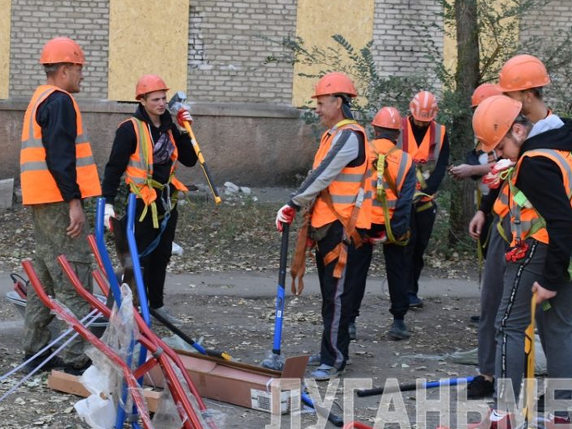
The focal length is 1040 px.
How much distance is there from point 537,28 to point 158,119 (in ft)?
31.1

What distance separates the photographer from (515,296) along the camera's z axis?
5157mm

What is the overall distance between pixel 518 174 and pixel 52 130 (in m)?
2.72

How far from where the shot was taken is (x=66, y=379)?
5.80 meters

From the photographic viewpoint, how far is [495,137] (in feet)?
16.6

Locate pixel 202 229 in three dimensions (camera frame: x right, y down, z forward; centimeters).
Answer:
(-96, 17, 1206)

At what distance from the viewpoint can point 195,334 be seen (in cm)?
768

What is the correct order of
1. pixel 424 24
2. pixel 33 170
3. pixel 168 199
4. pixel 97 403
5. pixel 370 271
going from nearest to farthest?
1. pixel 97 403
2. pixel 33 170
3. pixel 168 199
4. pixel 370 271
5. pixel 424 24

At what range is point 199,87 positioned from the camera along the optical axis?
50.8ft

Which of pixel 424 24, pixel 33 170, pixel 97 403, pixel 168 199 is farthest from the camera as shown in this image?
pixel 424 24

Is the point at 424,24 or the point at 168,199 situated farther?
the point at 424,24

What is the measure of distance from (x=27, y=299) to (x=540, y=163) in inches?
128

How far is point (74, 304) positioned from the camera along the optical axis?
6.25m

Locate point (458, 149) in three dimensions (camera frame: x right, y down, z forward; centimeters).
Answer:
(183, -69, 1107)

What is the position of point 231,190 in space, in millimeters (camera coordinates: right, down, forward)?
(-777, -345, 14901)

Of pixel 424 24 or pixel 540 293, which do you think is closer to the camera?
pixel 540 293

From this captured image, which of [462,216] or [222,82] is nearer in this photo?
[462,216]

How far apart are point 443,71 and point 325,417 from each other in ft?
21.3

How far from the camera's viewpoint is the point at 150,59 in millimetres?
15409

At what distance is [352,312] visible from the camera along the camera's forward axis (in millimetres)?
6590

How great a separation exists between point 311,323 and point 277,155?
300 inches

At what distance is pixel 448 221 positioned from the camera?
447 inches

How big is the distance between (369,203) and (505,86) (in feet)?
5.04
